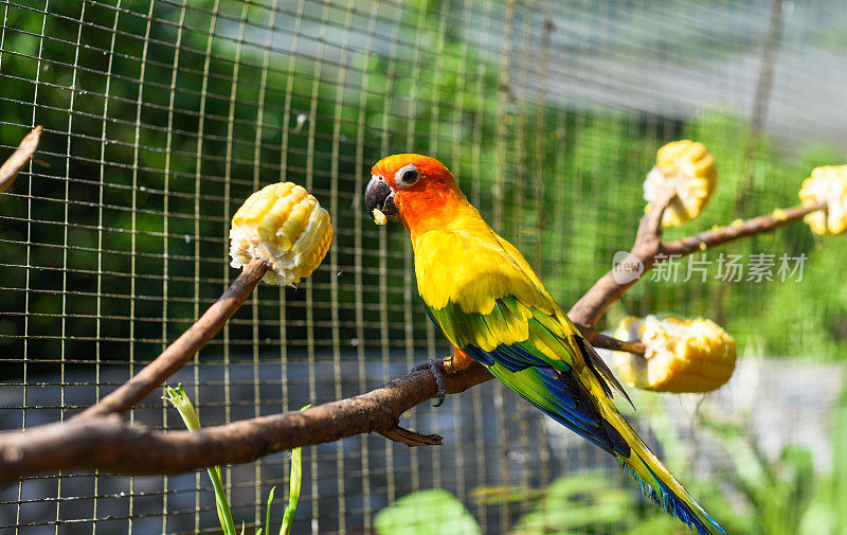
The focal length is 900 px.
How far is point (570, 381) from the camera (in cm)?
61.3
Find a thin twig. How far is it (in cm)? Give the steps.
Position in the image: (182, 346)
Opposite edges: (76, 416), (267, 266)
Span in the image = sqrt((267 - 76)**2 + (416 - 266)**2) = 243 px
Real span ~ 13.0 cm
Depth = focal length * real span / span in the image = 900 * 13.0 / 243 = 48.1 cm
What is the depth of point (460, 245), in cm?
65.0
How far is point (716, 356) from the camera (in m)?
0.700
